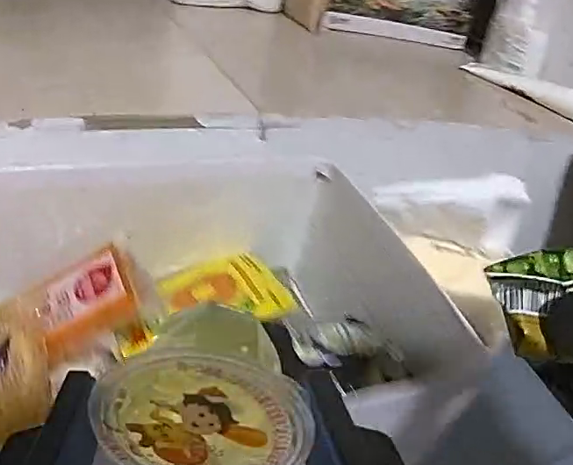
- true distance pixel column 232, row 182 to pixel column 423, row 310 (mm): 160
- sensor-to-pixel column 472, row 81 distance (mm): 713
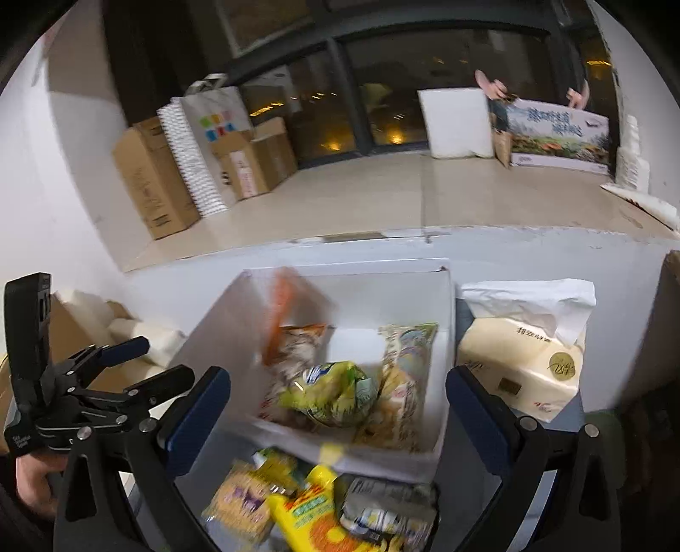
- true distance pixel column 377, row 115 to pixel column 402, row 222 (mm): 573
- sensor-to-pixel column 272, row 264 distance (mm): 424
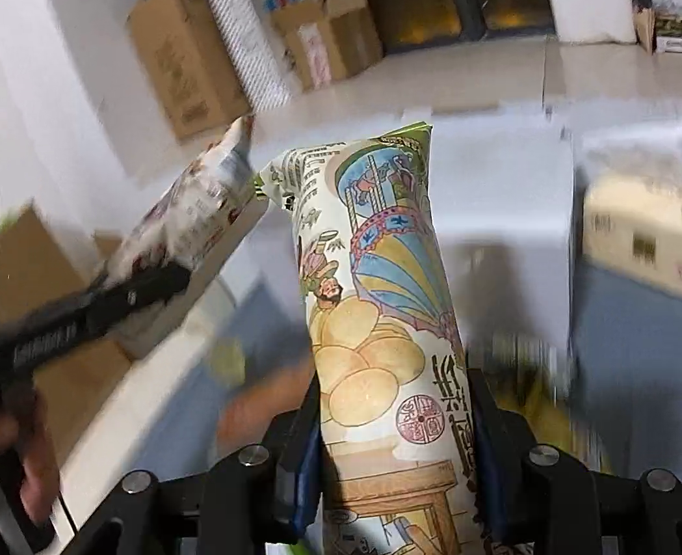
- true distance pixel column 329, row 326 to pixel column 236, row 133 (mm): 125
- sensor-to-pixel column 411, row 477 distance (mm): 78
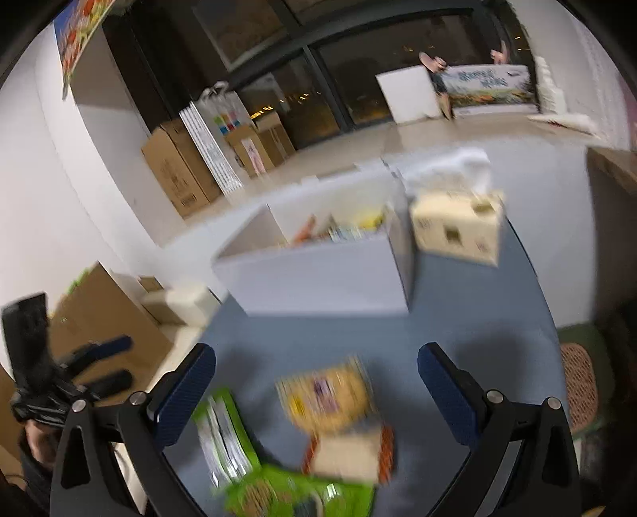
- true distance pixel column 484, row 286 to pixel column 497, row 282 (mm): 21
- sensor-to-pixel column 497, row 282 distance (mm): 253
